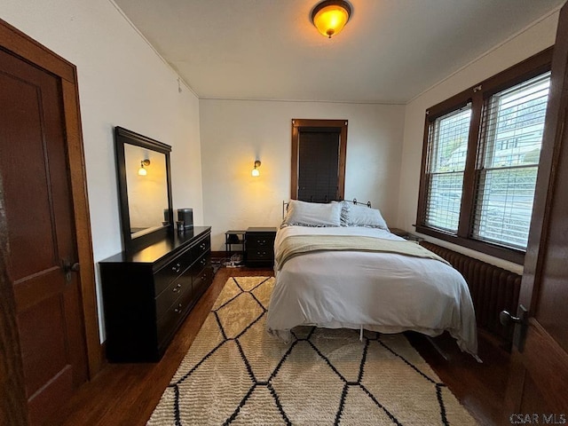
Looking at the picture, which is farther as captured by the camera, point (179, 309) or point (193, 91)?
point (193, 91)

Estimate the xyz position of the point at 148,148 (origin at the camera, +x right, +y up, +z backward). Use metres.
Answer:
(-1.34, 0.64, -2.30)

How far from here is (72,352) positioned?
4.69 ft

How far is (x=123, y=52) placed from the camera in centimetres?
191

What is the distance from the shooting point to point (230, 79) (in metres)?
3.02

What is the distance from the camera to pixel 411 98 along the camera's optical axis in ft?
11.8

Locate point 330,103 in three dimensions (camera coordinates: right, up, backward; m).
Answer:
(0.76, 1.78, -3.76)

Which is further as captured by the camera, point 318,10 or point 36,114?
point 318,10

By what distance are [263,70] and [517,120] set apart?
2573 millimetres

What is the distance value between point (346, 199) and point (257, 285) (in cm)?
207

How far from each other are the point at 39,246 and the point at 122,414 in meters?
1.05

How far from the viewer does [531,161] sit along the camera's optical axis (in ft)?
6.32

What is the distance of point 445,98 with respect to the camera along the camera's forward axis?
2869mm

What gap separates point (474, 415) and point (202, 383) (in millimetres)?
1652

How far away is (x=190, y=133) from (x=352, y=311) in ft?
10.4

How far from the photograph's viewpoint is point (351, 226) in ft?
10.9

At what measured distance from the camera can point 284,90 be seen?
3369 millimetres

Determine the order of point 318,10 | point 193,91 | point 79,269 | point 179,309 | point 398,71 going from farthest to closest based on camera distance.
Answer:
point 193,91
point 398,71
point 179,309
point 318,10
point 79,269

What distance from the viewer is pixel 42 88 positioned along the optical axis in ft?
4.12

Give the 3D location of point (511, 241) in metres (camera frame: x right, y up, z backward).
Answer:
(2.03, -0.26, -2.07)

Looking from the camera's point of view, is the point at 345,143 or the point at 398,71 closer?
the point at 398,71

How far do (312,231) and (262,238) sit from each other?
3.36 feet

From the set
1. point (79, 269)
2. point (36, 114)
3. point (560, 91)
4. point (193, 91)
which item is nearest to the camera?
point (560, 91)
